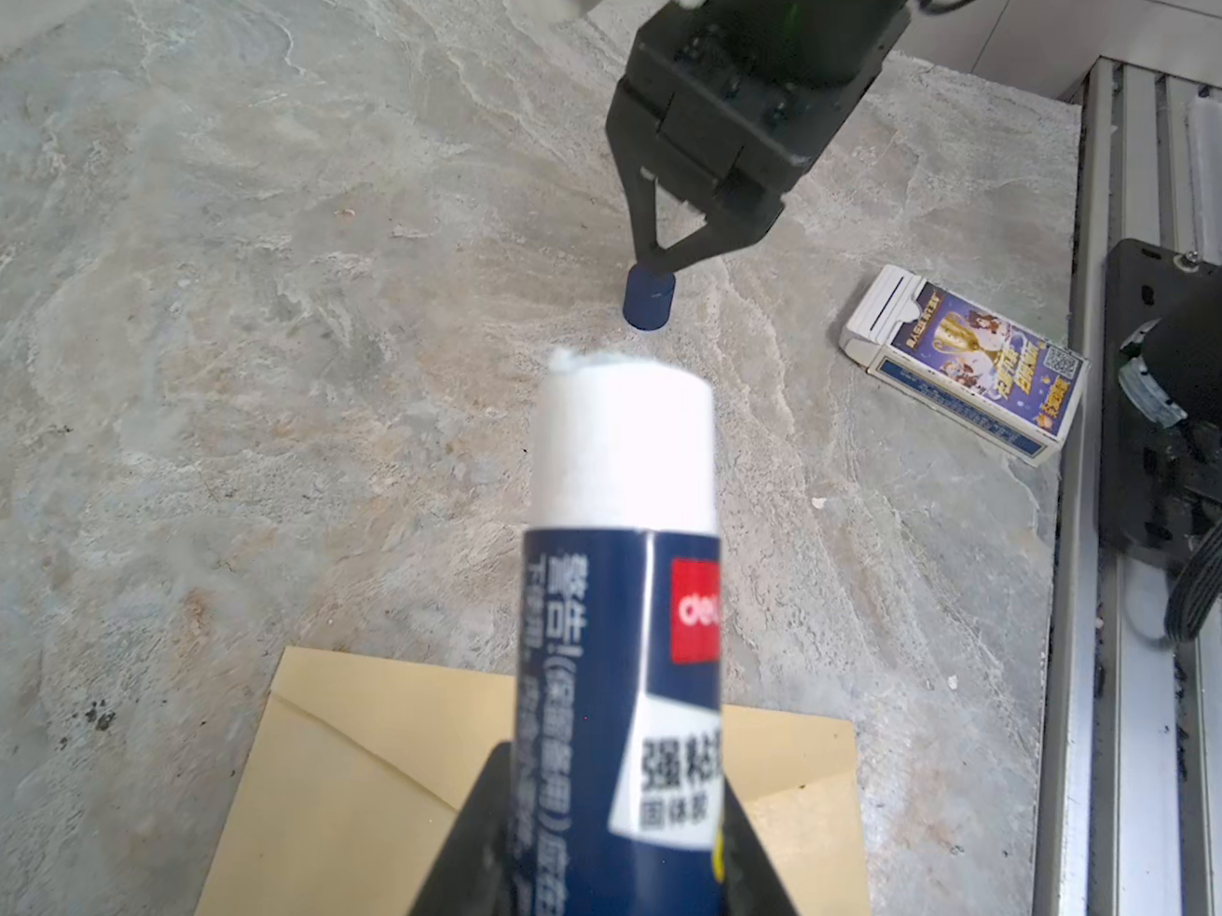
### Which one is more distant from the lens: the small printed card box or the yellow-tan envelope?
the small printed card box

### What is the depth value of the blue glue stick?
0.066 metres

### From this photo, how wide is the small printed card box?
0.061 metres

